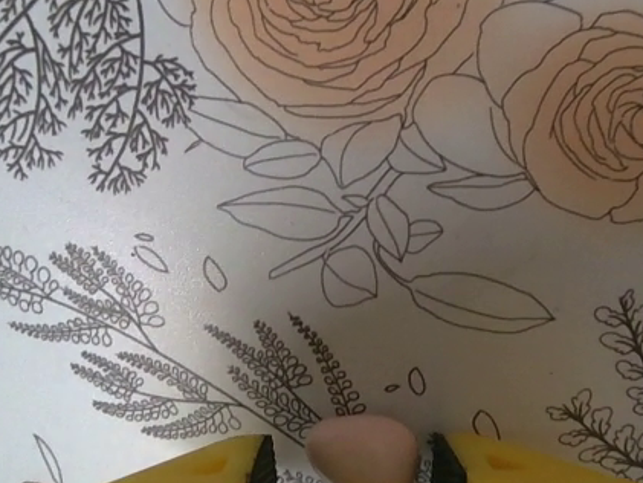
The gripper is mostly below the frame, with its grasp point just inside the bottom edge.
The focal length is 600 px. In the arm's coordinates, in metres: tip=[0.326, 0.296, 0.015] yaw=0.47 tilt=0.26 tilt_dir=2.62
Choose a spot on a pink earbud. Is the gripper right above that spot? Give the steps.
Pink earbud: at (364, 465)
Where the gripper would land: (357, 460)
Gap right in the image ≈ 0.000 m
Gap up in the image ≈ 0.001 m
Image right, in the arm's axes = (cos(yaw), sin(yaw)) = (cos(0.47), sin(0.47)) = (0.892, 0.453)
Image up, in the arm's axes = (-sin(yaw), cos(yaw)) = (-0.453, 0.892)
Move = gap right × image right + gap up × image up = 0.000 × (0.892, 0.453) + 0.001 × (-0.453, 0.892) = (0.000, 0.001) m
Goal = tip + move = (0.326, 0.296) + (0.000, 0.001) = (0.326, 0.297) m
Distance to move = √(0.000² + 0.001²) = 0.001 m
Lined up (within 0.02 m)? 0.001 < 0.02, so yes
